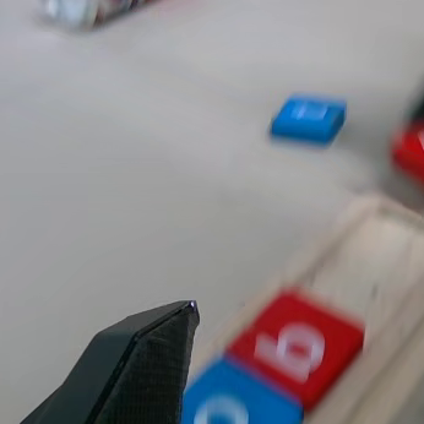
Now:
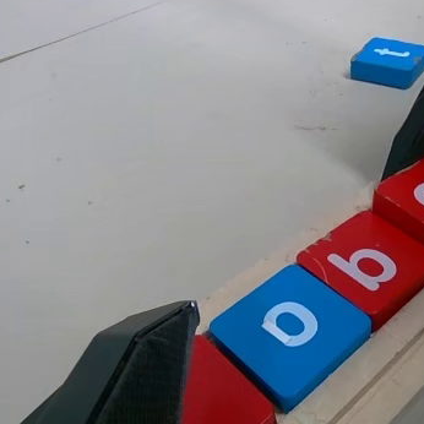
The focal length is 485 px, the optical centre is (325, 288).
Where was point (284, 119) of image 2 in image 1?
[209, 185]
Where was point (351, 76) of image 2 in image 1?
[271, 138]
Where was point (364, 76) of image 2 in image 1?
[284, 136]
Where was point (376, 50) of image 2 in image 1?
[293, 114]
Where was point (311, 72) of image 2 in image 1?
[233, 136]
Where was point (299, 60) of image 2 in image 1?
[220, 124]
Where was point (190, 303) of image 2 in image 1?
on the gripper
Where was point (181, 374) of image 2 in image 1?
on the gripper
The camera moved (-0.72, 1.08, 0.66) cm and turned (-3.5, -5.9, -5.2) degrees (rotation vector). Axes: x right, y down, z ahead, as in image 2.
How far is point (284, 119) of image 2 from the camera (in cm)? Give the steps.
Match in image 1: (209, 185)
Lens distortion: small
With the camera's turn undone = (209, 185) rotated by (3.5, 5.9, 5.2) degrees = (270, 148)
Disparity in y = 148 - 119 = 29 px
Pixels from centre = 148 - 288 = -140 px
Depth = (focal length * move down - pixels from centre * move ahead) / disparity = (485 * 1.08 - (-140) * 0.66) / 29 = (523.8 - (-92.4)) / 29 = 616.2 / 29 = 21.2 cm
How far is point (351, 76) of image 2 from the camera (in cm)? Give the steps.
Match in image 1: (271, 138)
Lens distortion: small
With the camera's turn undone = (271, 138) rotated by (3.5, 5.9, 5.2) degrees = (336, 104)
Disparity in y = 104 - 76 = 28 px
Pixels from centre = 104 - 288 = -184 px
Depth = (focal length * move down - pixels from centre * move ahead) / disparity = (485 * 1.08 - (-184) * 0.66) / 28 = (523.8 - (-121.44)) / 28 = 645.24 / 28 = 23.0 cm
